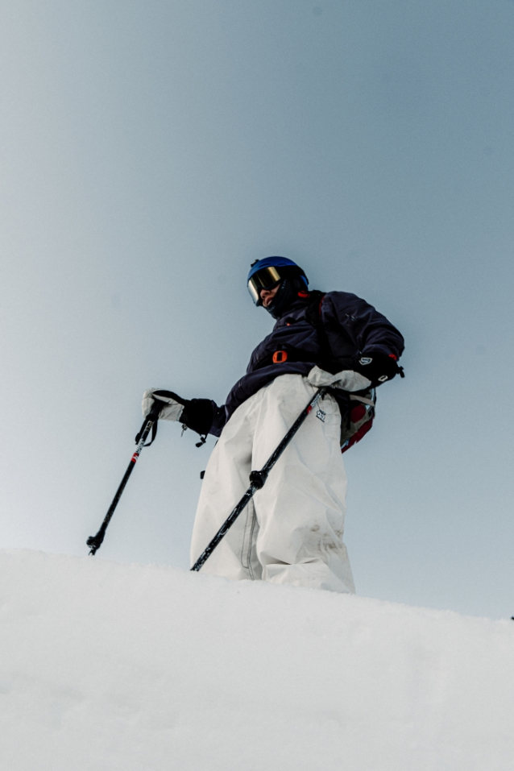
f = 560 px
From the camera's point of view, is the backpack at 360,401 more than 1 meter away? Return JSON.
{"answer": true}
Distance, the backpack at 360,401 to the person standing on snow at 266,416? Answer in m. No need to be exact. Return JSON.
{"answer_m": 0.4}
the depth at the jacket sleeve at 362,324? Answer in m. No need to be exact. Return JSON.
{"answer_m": 2.1}
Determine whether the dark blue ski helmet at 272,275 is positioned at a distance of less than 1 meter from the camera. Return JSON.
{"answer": false}
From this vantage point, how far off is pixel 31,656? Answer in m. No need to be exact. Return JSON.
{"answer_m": 0.8}
